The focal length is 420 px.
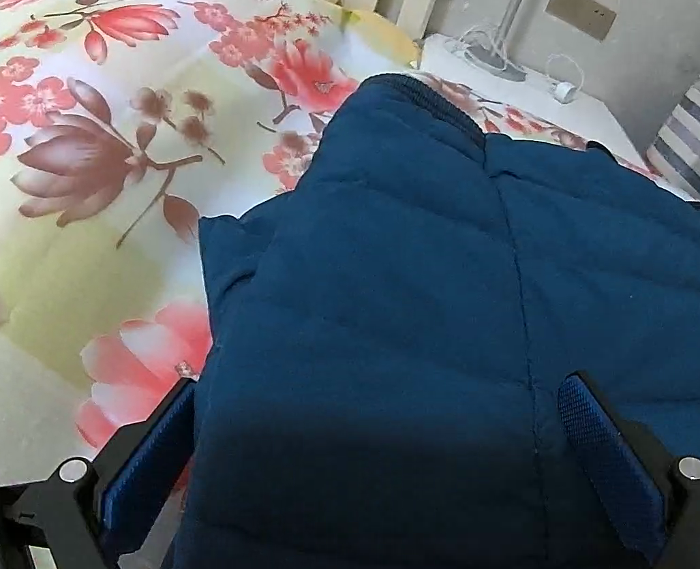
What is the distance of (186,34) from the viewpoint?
0.190 metres

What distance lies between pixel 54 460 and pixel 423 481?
0.105m

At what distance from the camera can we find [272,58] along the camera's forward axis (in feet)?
0.745

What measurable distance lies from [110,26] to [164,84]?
0.188 ft

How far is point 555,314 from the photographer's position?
0.117m

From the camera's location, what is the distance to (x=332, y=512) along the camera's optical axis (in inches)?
2.93

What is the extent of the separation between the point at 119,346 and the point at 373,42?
31.1cm

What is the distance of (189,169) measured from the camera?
16.3cm

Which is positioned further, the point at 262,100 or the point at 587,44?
the point at 587,44

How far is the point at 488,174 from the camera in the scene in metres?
0.158

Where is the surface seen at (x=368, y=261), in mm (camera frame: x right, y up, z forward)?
(5, 6, 109)

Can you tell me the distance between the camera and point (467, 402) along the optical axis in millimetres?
94

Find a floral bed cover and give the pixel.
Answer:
(6,141)

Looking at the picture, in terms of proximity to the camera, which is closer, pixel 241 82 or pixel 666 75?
pixel 241 82

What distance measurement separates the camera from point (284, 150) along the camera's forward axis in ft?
0.665

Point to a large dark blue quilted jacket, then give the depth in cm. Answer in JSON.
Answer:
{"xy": [517, 332], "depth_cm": 11.1}

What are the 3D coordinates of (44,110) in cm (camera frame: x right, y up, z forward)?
(-12.5, 6.7, 12.6)

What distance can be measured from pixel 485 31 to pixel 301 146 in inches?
34.96

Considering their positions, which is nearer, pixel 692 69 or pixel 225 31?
pixel 225 31
